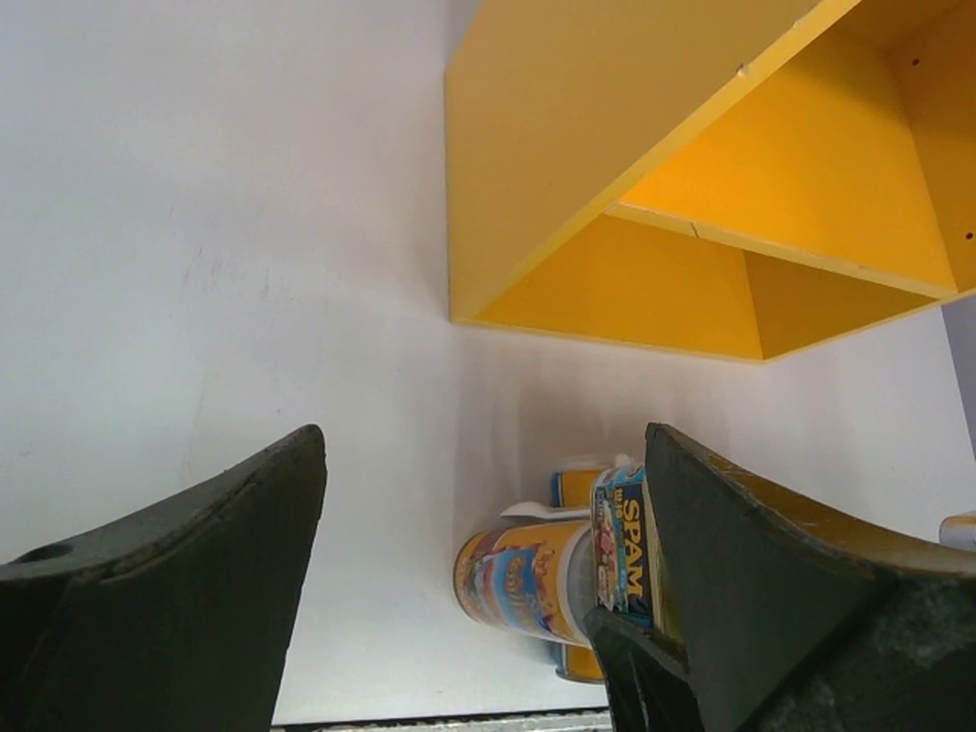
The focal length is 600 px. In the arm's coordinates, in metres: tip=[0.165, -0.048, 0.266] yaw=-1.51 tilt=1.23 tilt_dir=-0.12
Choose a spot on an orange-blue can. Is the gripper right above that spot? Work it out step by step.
Orange-blue can: at (519, 580)
Spot straight below the gripper: (305, 514)
Offset right in the picture ~ 0.102 m
Offset up in the picture ~ -0.040 m
Picture right, in the arm's axes = (cos(yaw), sin(yaw)) = (cos(-1.51), sin(-1.51)) = (0.061, -0.998)
Picture up, in the arm's axes = (-sin(yaw), cos(yaw)) = (0.998, 0.061)
Move = offset right * picture right + offset up * picture up = 0.102 * (0.061, -0.998) + (-0.040) * (0.998, 0.061) = (-0.034, -0.104) m
Target = tip + move = (0.165, -0.048) + (-0.034, -0.104) = (0.131, -0.152) m
Distance to move = sqrt((-0.034)**2 + (-0.104)**2) = 0.109 m
Lined up (within 0.02 m)? 0.109 >= 0.02, so no
